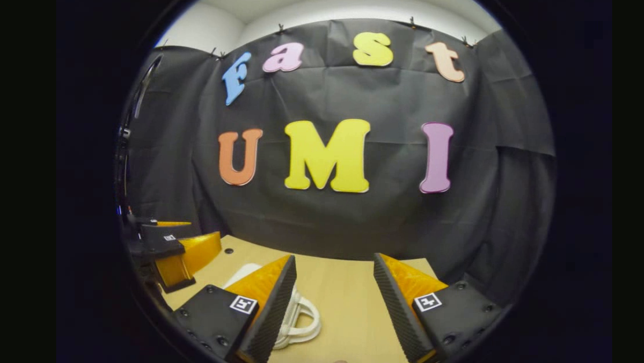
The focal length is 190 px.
1. Would the surface at 371,88 be more than 2 meters from the camera in this shot?
no
2. Taking depth into account, what's the distance between the surface at 244,196 and the surface at 371,88, in m?
around 0.822 meters
3. Find the distance between the surface at 392,189 and the camera. (Unit: m)
around 0.676 meters
4. Give the depth of the surface at 288,97 relative to the camera. (Unit: m)
around 0.778 meters
5. Range to the surface at 244,196, in m?
around 0.913 meters
6. Estimate how far from the lens the surface at 390,297 is. (Unit: m)
around 0.090 meters
7. hey which is further back, the surface at 442,260 or the surface at 233,308
the surface at 442,260
